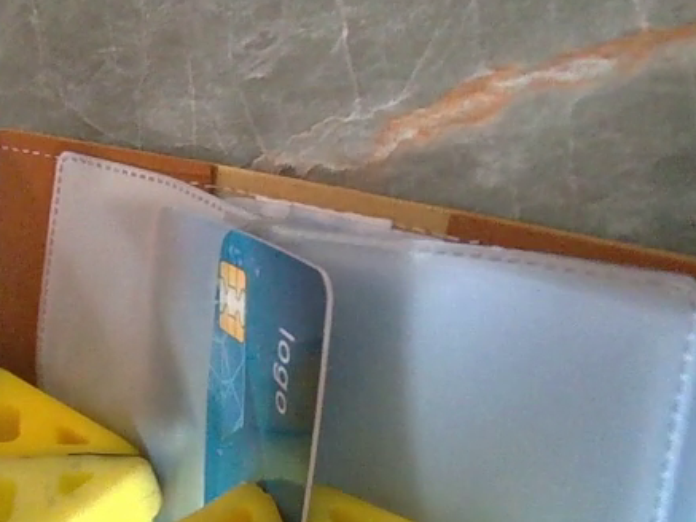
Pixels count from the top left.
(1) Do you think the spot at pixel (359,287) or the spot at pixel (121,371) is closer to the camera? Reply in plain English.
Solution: In the depth comparison of the spot at pixel (359,287) and the spot at pixel (121,371), the closer one is the spot at pixel (359,287).
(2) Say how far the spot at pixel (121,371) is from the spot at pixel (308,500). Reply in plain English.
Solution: distance from the spot at pixel (121,371) to the spot at pixel (308,500) is roughly 5.1 centimetres
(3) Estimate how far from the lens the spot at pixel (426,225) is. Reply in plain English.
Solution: Relative to the camera, the spot at pixel (426,225) sits at a depth of 8.7 centimetres.
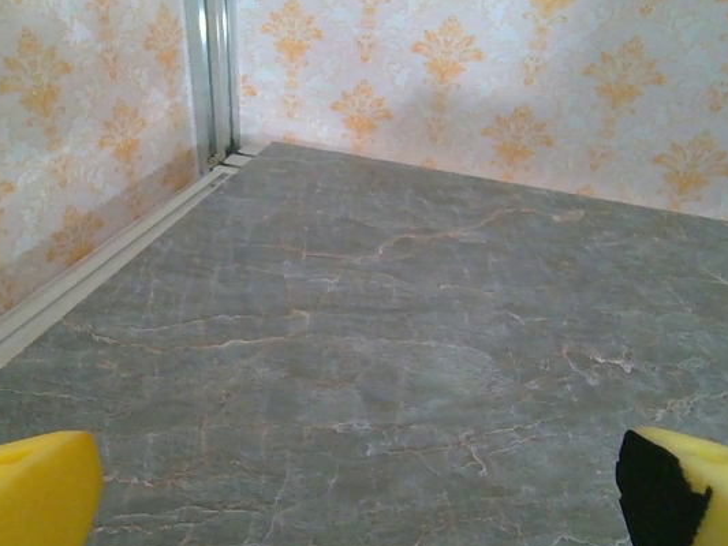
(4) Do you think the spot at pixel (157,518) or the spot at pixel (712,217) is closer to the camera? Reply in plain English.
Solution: In the depth comparison of the spot at pixel (157,518) and the spot at pixel (712,217), the closer one is the spot at pixel (157,518).
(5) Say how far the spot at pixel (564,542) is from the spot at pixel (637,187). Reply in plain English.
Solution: distance from the spot at pixel (564,542) to the spot at pixel (637,187) is roughly 35.2 centimetres
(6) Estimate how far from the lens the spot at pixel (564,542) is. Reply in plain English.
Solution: Relative to the camera, the spot at pixel (564,542) sits at a depth of 20.5 centimetres.
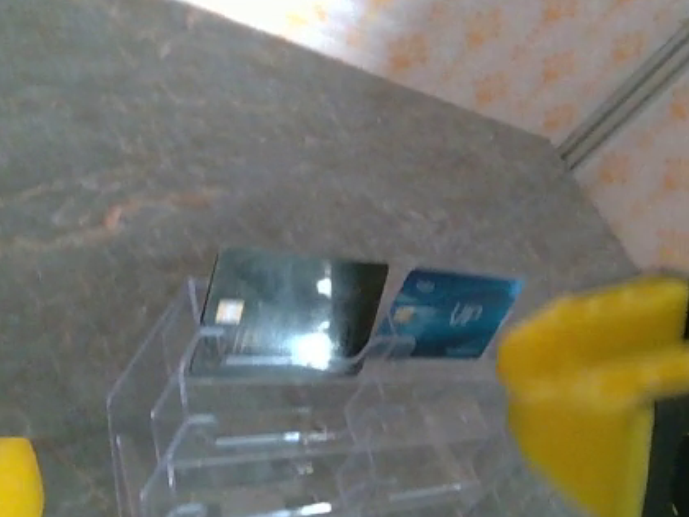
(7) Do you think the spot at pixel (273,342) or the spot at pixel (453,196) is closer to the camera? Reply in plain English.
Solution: In the depth comparison of the spot at pixel (273,342) and the spot at pixel (453,196), the closer one is the spot at pixel (273,342).
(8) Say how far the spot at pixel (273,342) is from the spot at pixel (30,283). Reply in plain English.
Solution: distance from the spot at pixel (273,342) to the spot at pixel (30,283) is roughly 13.8 centimetres
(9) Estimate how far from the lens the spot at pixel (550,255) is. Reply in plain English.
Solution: Relative to the camera, the spot at pixel (550,255) sits at a depth of 67.8 centimetres.
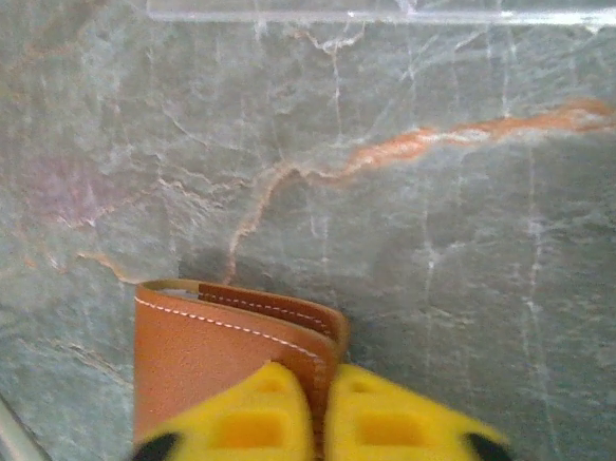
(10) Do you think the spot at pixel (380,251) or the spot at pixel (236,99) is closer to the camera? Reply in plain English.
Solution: In the depth comparison of the spot at pixel (380,251) and the spot at pixel (236,99), the closer one is the spot at pixel (380,251).
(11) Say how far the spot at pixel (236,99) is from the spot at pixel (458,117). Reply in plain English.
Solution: distance from the spot at pixel (236,99) to the spot at pixel (458,117) is roughly 6.6 centimetres
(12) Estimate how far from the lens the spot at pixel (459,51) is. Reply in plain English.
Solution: Relative to the camera, the spot at pixel (459,51) sits at a depth of 8.4 centimetres.
